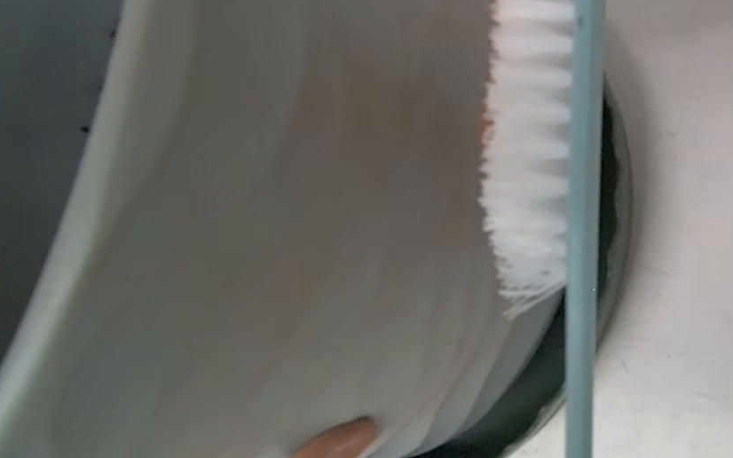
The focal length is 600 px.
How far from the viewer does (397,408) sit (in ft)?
0.556

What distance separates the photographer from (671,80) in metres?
0.207

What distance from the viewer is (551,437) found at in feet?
0.726

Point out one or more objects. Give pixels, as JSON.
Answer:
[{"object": "slim pale-blue scrub brush", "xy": [532, 93]}]

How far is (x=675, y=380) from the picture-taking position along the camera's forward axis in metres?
0.189

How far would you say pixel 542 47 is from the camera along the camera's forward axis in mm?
102

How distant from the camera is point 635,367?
200mm

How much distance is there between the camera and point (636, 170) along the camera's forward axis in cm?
21.2

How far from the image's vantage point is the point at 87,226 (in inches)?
3.73
